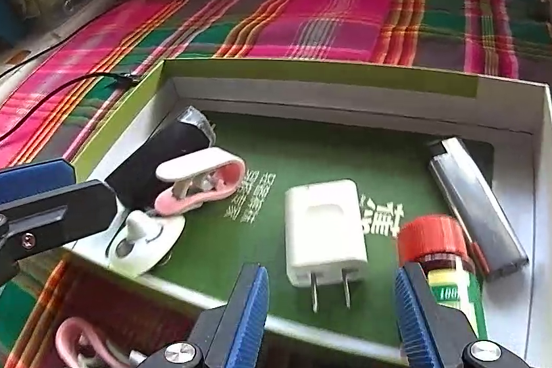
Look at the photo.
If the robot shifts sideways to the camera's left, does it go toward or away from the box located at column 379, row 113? away from
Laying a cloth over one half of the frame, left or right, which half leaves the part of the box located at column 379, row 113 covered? right
